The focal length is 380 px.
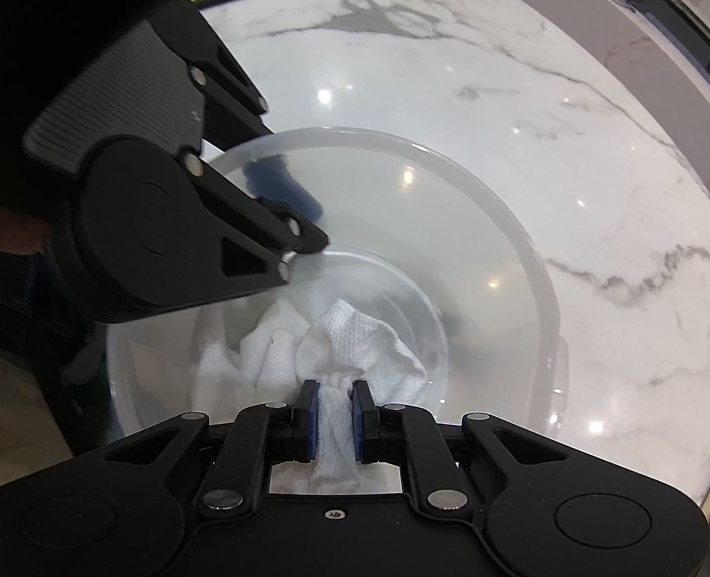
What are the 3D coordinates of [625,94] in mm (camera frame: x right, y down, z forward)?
(336, -239, 337)

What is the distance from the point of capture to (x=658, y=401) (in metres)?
0.208

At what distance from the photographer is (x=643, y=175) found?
0.286m

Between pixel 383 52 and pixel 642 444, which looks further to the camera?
pixel 383 52

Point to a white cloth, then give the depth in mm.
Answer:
(339, 353), 140 mm

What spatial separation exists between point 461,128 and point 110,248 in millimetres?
253

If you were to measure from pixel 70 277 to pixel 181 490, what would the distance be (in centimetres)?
4.7

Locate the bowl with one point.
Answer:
[491, 241]

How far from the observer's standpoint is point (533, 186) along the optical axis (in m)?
0.247

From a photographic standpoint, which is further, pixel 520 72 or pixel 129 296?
pixel 520 72

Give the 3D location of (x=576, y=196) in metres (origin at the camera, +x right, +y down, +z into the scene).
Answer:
(0.171, -0.071, 0.253)

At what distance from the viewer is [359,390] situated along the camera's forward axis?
0.126m

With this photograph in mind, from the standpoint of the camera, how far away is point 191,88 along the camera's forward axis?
0.324 feet

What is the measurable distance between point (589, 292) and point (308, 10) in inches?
13.09

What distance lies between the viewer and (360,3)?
0.301 meters

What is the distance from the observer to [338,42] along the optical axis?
0.890 feet

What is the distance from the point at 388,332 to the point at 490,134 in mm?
196

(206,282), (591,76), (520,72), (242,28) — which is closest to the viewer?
(206,282)

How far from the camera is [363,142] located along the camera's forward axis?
0.503 ft
